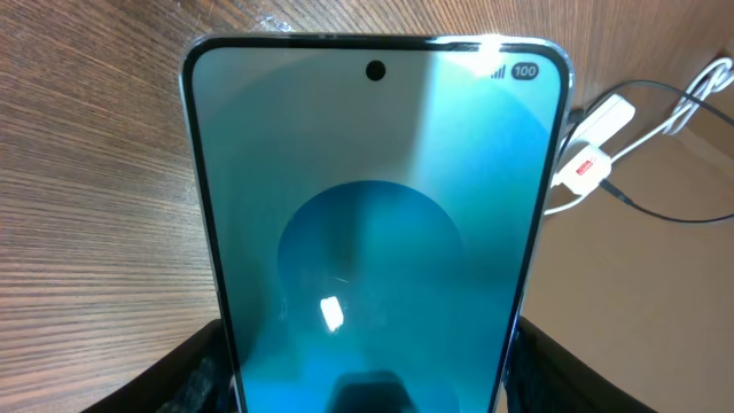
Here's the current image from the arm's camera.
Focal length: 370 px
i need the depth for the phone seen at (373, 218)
Looks like 7.7 cm.
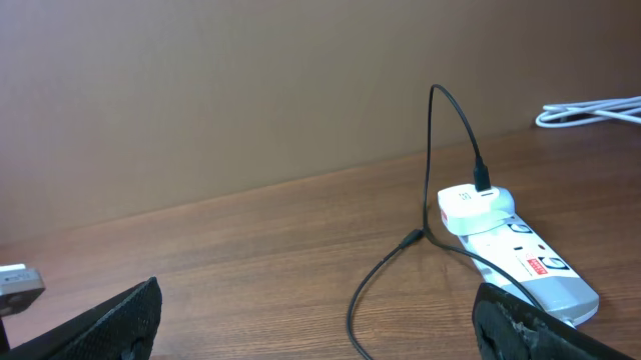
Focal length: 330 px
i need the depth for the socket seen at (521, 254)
Looks like 29.6 cm.
